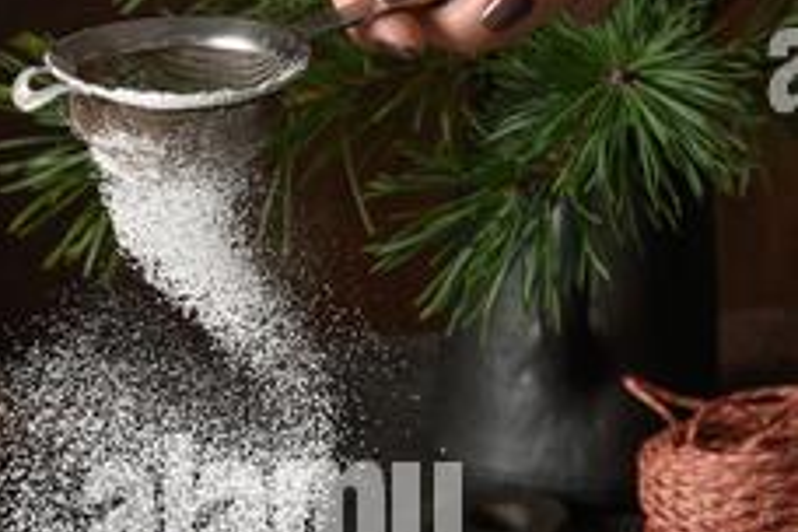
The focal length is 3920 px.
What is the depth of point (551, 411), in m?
1.64
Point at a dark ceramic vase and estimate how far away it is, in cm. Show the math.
Pixel: (579, 372)
Edges: (456, 460), (712, 271)
Apparent size = √((712 - 456)² + (460 - 271)²) = 318 px
True size ≈ 13.3 cm
Distance from the camera = focal length · true size / apparent size = 3920 · 13.3 / 318 = 163.9 cm
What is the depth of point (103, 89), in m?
1.41
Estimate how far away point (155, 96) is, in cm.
140.6
